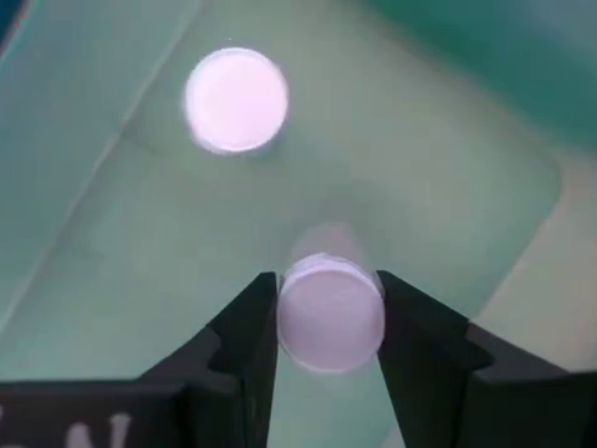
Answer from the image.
Give the horizontal offset in the image from the fingertips to the white cap at pixel [290, 326]. Left: 1.1 centimeters
fingers to the small white-capped bottle at pixel [327, 310] how far 1.6 centimeters
